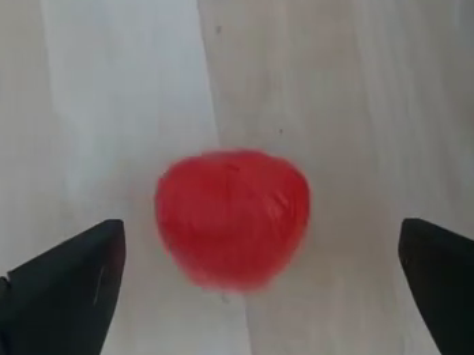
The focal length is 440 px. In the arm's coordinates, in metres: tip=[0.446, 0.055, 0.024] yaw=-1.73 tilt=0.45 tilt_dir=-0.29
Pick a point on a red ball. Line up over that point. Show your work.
Red ball: pixel (233, 195)
Where the gripper would land: (267, 242)
Gap right in the picture ~ -0.009 m
Gap up in the picture ~ 0.012 m
Picture right, in the arm's axes = (cos(yaw), sin(yaw)) = (cos(-1.73), sin(-1.73)) = (-0.159, -0.987)
Picture up, in the arm's axes = (-sin(yaw), cos(yaw)) = (0.987, -0.159)
Move = gap right * picture right + gap up * picture up = -0.009 * (-0.159, -0.987) + 0.012 * (0.987, -0.159) = (0.013, 0.007) m
Target = tip + move = (0.446, 0.055) + (0.013, 0.007) = (0.459, 0.062) m
Length of the move = sqrt(0.013**2 + 0.007**2) = 0.015 m
Already lined up (within 0.02 m)? 0.015 < 0.02, so yes
